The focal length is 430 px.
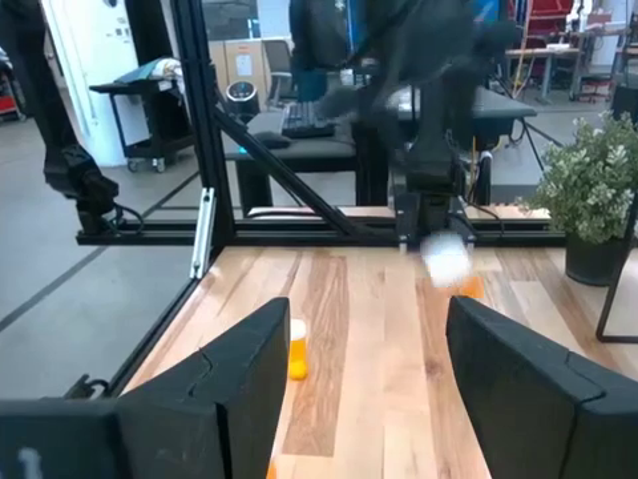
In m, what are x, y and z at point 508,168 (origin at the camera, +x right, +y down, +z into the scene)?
(1.611, -0.604, 3.623)

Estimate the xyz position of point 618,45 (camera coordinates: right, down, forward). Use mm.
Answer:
(3183, -2055, 4471)

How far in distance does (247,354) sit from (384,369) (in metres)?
0.413

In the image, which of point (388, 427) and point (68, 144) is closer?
point (388, 427)

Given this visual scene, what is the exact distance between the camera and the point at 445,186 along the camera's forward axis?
662 mm

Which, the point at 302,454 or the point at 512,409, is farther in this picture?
the point at 302,454

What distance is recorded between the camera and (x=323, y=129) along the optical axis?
118.7 centimetres

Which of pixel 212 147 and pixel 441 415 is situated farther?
pixel 212 147

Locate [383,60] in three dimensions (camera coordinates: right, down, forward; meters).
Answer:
(0.054, -0.151, 0.362)

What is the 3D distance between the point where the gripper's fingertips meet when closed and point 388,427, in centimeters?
32.7

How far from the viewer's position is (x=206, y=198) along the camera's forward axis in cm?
70.9

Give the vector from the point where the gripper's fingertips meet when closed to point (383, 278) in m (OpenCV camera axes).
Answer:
(0.082, 0.038, 0.522)

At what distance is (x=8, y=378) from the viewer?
1.692m

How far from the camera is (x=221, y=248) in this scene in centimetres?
75.3

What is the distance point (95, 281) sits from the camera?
2366mm

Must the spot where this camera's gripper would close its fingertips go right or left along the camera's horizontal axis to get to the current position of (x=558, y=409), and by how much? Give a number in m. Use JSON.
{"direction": "right", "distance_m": 0.022}

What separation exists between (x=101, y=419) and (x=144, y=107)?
4040 millimetres

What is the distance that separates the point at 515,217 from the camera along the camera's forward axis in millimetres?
757

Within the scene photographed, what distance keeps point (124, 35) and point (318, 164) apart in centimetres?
343.9

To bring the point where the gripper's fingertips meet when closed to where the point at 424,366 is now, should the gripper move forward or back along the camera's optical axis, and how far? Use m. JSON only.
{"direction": "forward", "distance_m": 0.353}

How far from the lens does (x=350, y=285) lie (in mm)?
620

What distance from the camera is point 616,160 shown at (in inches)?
18.55

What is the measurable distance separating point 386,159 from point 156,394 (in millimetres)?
1073

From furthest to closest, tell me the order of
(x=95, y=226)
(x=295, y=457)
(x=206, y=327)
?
(x=95, y=226) → (x=206, y=327) → (x=295, y=457)

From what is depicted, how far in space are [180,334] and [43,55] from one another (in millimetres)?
504

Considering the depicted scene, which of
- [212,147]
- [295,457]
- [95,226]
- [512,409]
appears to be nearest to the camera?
[512,409]
